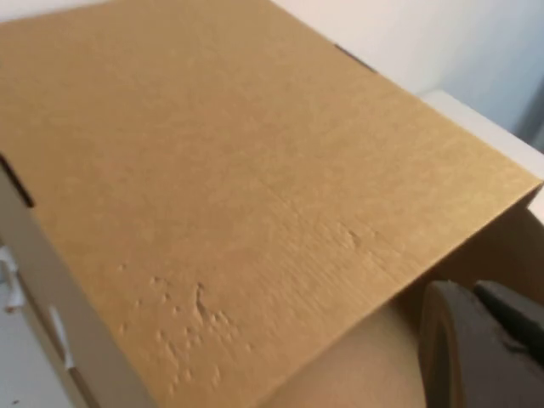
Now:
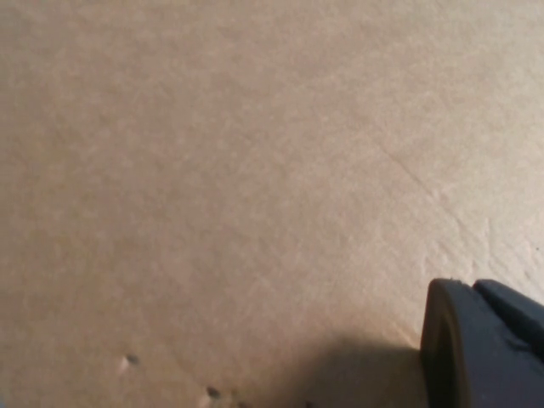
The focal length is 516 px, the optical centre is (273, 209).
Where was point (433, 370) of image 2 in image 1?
on the gripper
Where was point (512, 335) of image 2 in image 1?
on the gripper
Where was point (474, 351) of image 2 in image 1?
on the gripper
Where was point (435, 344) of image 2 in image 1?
on the gripper
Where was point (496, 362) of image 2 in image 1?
on the gripper
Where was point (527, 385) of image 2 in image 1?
on the gripper
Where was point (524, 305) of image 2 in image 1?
on the gripper
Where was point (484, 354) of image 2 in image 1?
on the gripper
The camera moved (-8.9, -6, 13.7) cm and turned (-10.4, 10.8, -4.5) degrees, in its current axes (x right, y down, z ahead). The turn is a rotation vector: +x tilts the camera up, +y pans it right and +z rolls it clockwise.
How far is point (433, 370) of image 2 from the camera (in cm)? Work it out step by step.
Same point in image 1: it moves with the camera, so can't triangulate
Depth ≈ 10.8 cm
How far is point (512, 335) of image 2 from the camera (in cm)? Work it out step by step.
Same point in image 1: it moves with the camera, so can't triangulate
Depth ≈ 9.2 cm
